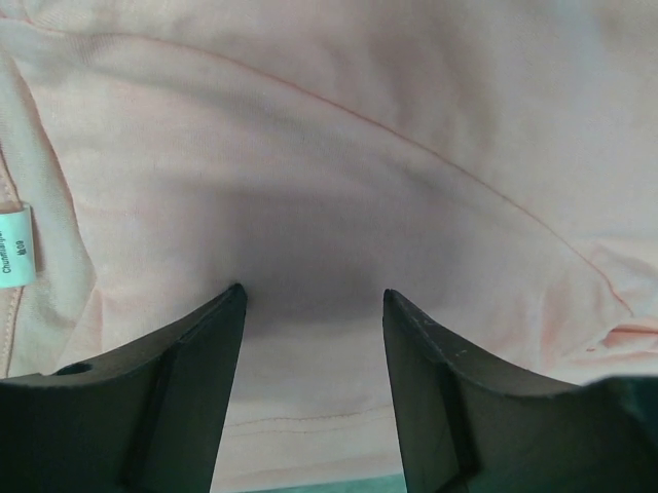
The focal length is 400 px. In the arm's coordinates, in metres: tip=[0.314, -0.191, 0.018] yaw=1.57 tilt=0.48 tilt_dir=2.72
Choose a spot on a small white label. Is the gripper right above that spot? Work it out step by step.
Small white label: at (16, 247)
Going straight down, the gripper lands at: (308, 287)
Error right in the picture ≈ -0.095 m
Error up in the picture ≈ 0.026 m
Picture right, in the arm's axes = (cos(yaw), sin(yaw)) = (cos(1.57), sin(1.57)) = (0.001, 1.000)
Picture up, in the arm's axes = (-sin(yaw), cos(yaw)) = (-1.000, 0.001)
Move = error right × picture right + error up × picture up = -0.095 × (0.001, 1.000) + 0.026 × (-1.000, 0.001) = (-0.026, -0.095) m
Goal = tip + move = (0.314, -0.191) + (-0.026, -0.095) = (0.288, -0.286) m
Length of the move = √((-0.026)² + (-0.095)²) = 0.098 m
Lined up (within 0.02 m)? 0.098 ≥ 0.02, so no
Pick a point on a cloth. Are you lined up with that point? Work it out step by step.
Cloth: at (323, 154)
Going straight down, the gripper lands at: (308, 287)
Error right in the picture ≈ 0.005 m
Error up in the picture ≈ 0.052 m
Picture right, in the arm's axes = (cos(yaw), sin(yaw)) = (cos(1.57), sin(1.57)) = (0.001, 1.000)
Picture up, in the arm's axes = (-sin(yaw), cos(yaw)) = (-1.000, 0.001)
Move = error right × picture right + error up × picture up = 0.005 × (0.001, 1.000) + 0.052 × (-1.000, 0.001) = (-0.052, 0.005) m
Goal = tip + move = (0.314, -0.191) + (-0.052, 0.005) = (0.262, -0.186) m
Length of the move = √((-0.052)² + 0.005²) = 0.052 m
Lined up (within 0.02 m)? 0.052 ≥ 0.02, so no
